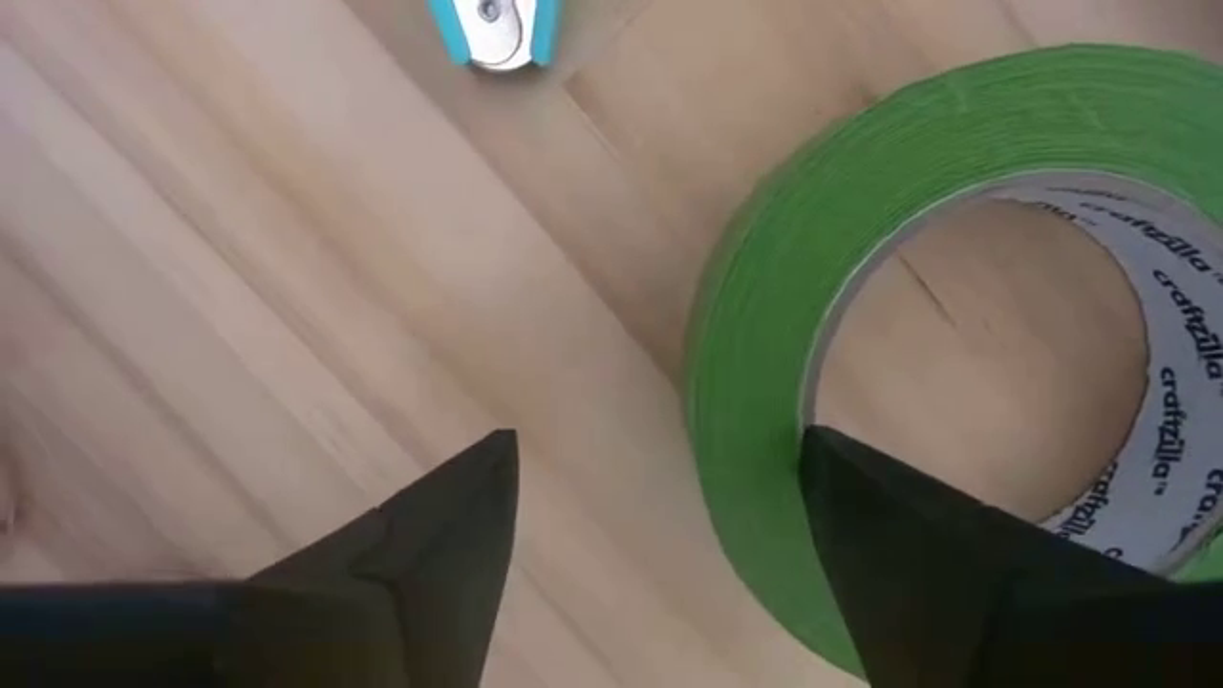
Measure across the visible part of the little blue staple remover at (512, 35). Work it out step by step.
Real size: about 2.1 cm
Edges: (442, 35), (555, 35)
Size in pixels = 555 - 442 = 113 px
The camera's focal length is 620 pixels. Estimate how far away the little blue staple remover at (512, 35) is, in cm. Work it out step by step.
Depth = focal length * real size / size in pixels = 620 * 2.1 / 113 = 11.5 cm
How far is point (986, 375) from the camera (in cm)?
13.0
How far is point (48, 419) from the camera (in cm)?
14.3
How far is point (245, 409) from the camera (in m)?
0.14
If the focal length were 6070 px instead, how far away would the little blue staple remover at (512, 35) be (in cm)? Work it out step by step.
Depth = focal length * real size / size in pixels = 6070 * 2.1 / 113 = 112.8 cm
